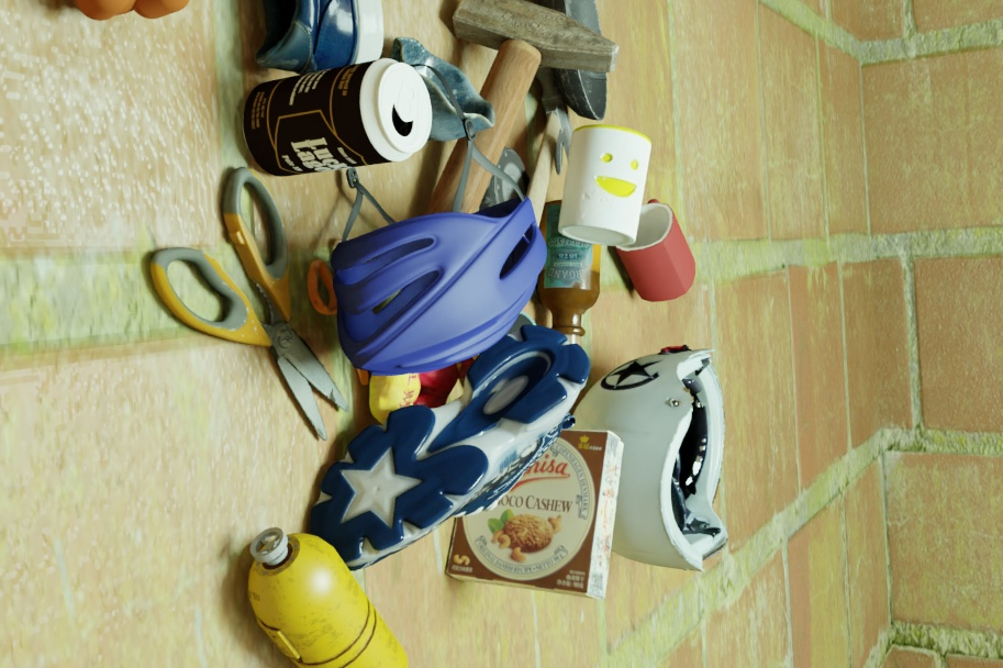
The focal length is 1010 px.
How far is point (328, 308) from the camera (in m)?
0.82
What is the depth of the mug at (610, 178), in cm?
103.3
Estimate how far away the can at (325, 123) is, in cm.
72.4
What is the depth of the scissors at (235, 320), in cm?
74.7
